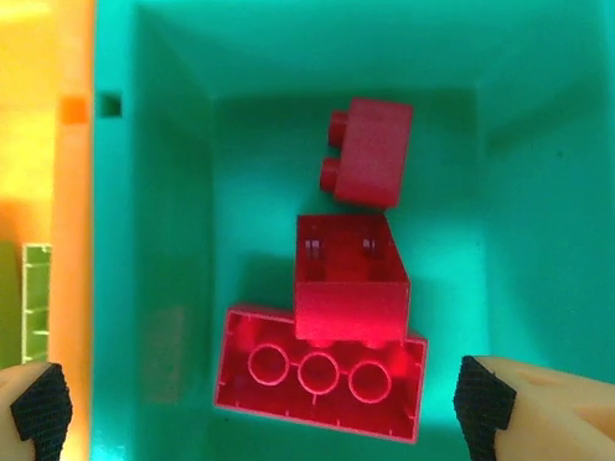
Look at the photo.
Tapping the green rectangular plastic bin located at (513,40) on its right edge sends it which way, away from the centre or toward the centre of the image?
toward the centre

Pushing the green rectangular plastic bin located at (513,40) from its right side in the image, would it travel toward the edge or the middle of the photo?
the middle

